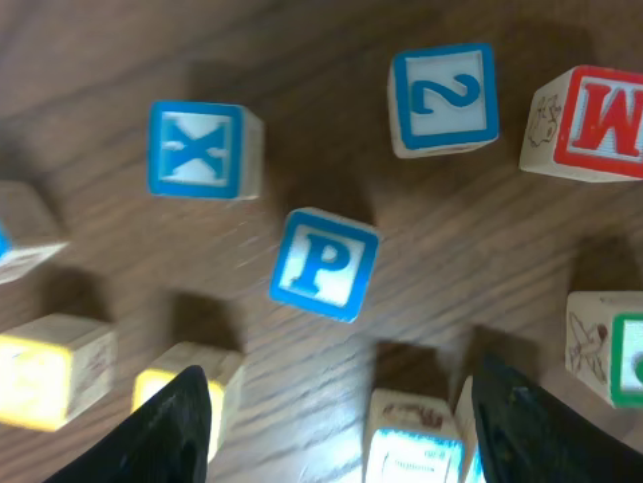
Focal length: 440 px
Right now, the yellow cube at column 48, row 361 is 11.3 cm from the gripper tips.
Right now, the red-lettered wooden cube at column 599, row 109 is 11.5 cm from the gripper tips.
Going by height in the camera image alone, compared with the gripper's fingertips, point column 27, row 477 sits lower.
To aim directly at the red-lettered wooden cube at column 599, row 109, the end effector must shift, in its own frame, up.
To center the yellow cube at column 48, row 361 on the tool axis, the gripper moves 9.8 cm left and 3.0 cm down.
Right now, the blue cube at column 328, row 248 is 5.4 cm from the gripper tips.
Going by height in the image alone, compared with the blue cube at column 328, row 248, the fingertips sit lower.
